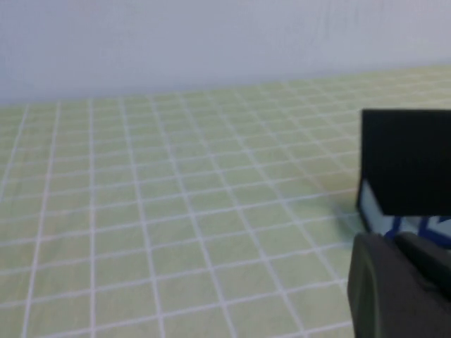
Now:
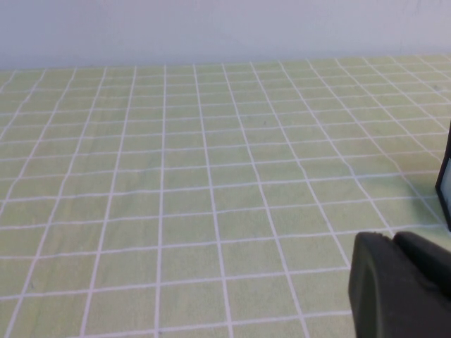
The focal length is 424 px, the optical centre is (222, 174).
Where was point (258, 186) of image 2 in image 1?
[191, 217]
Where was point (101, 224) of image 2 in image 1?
[29, 272]
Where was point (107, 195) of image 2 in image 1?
[34, 240]
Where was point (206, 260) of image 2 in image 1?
[141, 300]
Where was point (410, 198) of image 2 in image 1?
[333, 217]
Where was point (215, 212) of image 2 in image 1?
[149, 248]
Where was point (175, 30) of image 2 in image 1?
[98, 64]
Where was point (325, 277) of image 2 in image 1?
[259, 303]
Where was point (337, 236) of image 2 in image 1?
[270, 261]
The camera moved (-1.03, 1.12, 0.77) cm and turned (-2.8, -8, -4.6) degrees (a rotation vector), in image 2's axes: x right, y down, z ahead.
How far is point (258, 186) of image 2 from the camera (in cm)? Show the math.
In image 1: (191, 217)
Lens distortion: small
Without the rotation = (191, 217) rotated by (2.8, 8, 4.6) degrees = (248, 196)
Shift in x = 248 - 258 = -10 px
Pixels from centre = 248 - 222 = 26 px
Depth = (focal length * move right - pixels from centre * move ahead) / shift = (424 * (-1.03) - 26 * 0.77) / (-10) = (-436.72 - 20.02) / (-10) = -456.74 / (-10) = 45.7 cm
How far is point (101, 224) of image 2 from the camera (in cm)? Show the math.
In image 1: (29, 272)
Lens distortion: small
Without the rotation = (29, 272) rotated by (2.8, 8, 4.6) degrees = (92, 233)
Shift in x = 92 - 101 = -9 px, too small to triangulate
Estimated depth ≈ 40.8 cm
